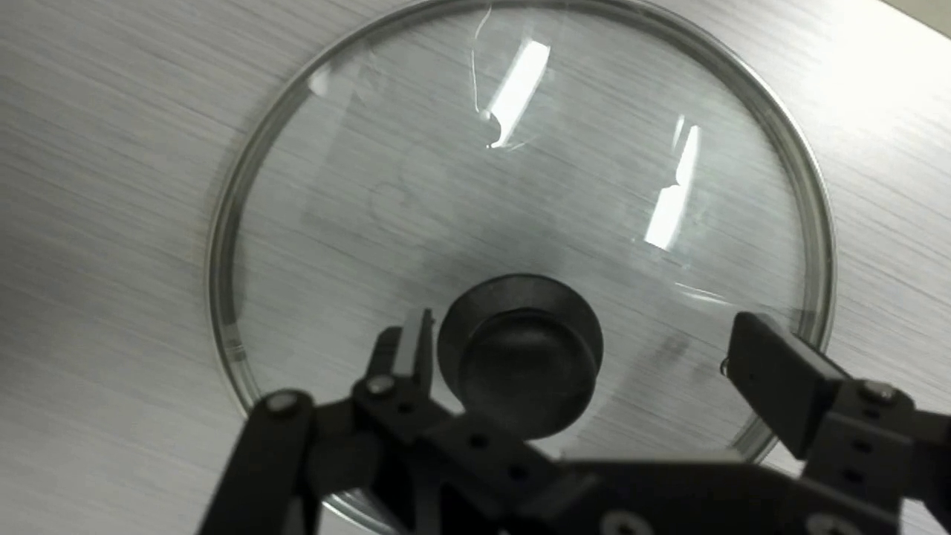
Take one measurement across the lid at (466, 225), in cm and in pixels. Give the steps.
Real size ≈ 24.3 cm
Edges: (214, 221), (831, 232)
Size in pixels = √((831 - 214)² + (232 - 221)²) = 617 px
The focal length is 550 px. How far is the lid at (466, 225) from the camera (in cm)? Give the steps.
Distance = focal length · real size / size in pixels = 550 · 24.3 / 617 = 21.7 cm
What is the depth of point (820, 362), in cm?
12.9
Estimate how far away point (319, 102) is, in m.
0.20
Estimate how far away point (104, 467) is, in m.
0.26
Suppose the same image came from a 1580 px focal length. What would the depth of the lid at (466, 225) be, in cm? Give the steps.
Distance = focal length · real size / size in pixels = 1580 · 24.3 / 617 = 62.2 cm
